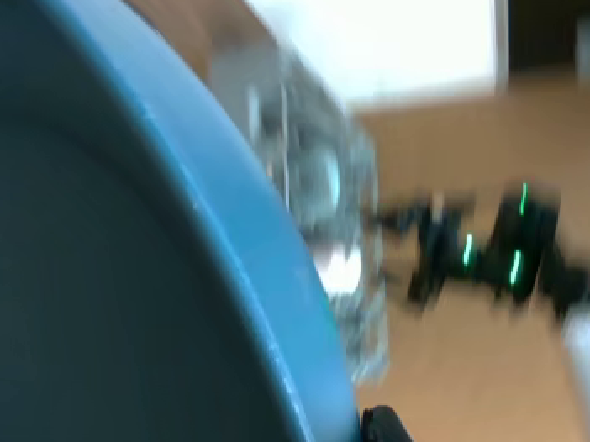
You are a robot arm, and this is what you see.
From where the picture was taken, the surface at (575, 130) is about 103.6 cm away.
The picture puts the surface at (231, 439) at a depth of 11.2 cm.
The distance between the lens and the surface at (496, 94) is 110.7 cm.
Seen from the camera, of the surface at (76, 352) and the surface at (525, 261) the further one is the surface at (525, 261).
